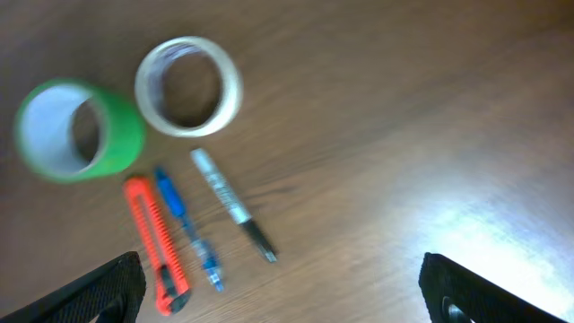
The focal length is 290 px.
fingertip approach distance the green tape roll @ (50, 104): 19.4 centimeters
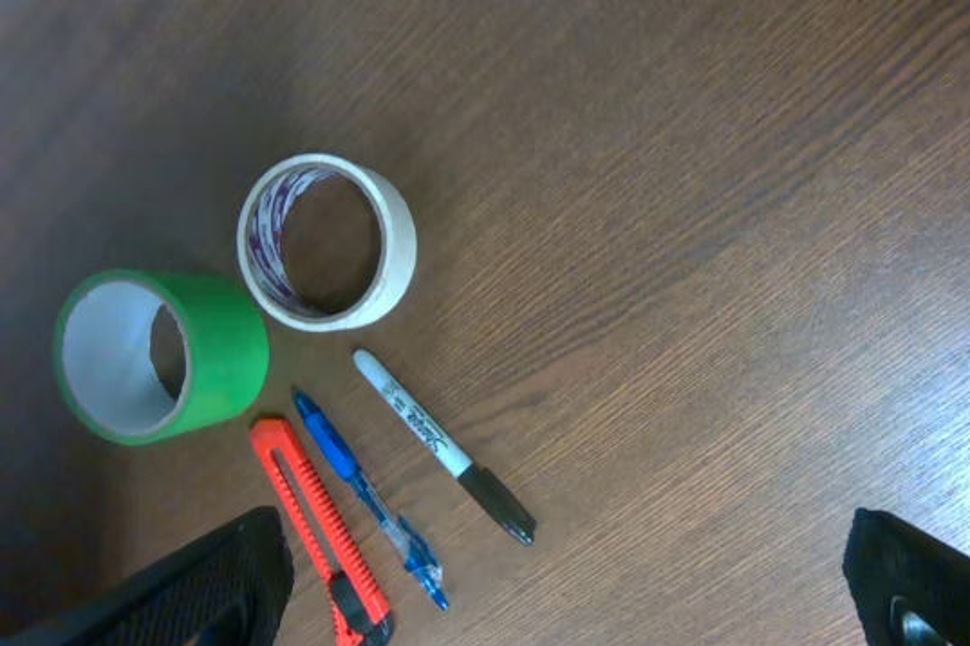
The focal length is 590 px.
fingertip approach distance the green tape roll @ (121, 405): 19.6 centimeters
